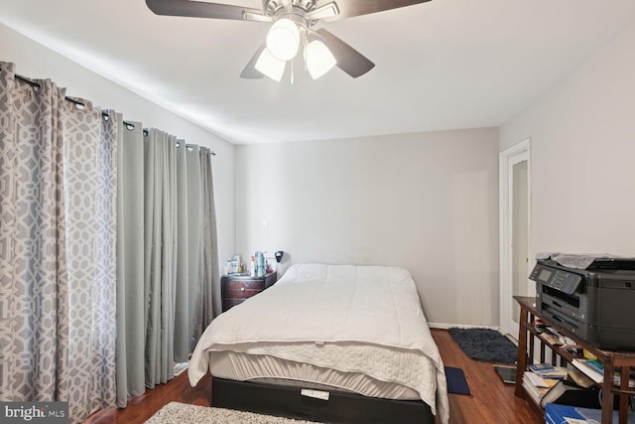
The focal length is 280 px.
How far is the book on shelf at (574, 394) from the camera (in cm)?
177.2
